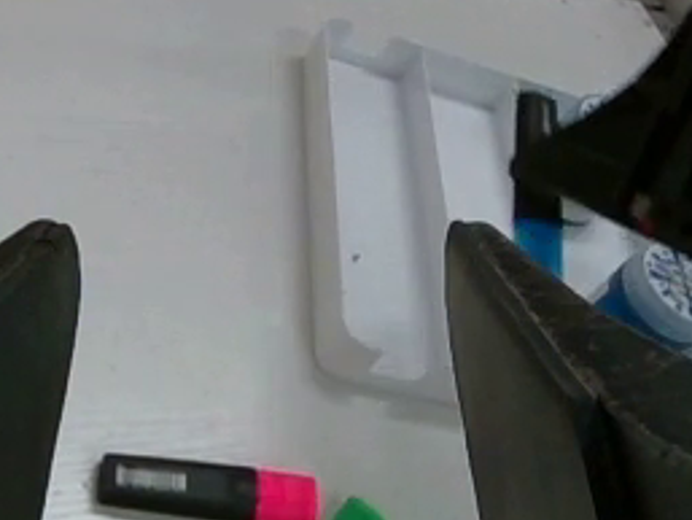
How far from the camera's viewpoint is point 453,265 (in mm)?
143

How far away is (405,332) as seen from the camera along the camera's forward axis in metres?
0.623

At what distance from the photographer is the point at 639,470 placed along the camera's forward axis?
0.223 feet

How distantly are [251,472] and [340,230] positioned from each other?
0.504 feet

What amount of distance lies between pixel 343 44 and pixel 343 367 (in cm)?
25.7

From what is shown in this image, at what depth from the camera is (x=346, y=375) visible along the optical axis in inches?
22.89

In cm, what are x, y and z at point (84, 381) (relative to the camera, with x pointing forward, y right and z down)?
(51.0, -12.5, 5.7)

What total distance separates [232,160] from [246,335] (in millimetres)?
123

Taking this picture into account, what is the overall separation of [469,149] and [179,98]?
218mm

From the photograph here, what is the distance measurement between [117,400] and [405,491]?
0.519 feet

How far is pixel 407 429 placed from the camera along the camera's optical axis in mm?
589

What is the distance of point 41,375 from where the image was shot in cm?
13.0

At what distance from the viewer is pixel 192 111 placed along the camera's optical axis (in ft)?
2.119

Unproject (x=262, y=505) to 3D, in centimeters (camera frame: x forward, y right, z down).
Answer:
(50.3, -3.9, 11.2)

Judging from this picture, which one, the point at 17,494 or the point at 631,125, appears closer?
the point at 17,494

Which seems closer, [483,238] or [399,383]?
[483,238]

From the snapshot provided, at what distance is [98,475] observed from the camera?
485mm

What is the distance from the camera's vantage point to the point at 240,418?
54.1 centimetres

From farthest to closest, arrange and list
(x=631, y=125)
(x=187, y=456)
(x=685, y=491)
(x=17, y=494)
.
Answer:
(x=187, y=456), (x=631, y=125), (x=17, y=494), (x=685, y=491)

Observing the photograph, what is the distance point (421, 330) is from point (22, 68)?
0.915ft

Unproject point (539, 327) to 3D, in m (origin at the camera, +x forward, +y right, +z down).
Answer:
(0.103, 0.018, 0.006)

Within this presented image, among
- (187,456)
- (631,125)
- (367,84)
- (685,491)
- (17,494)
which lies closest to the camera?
(685,491)
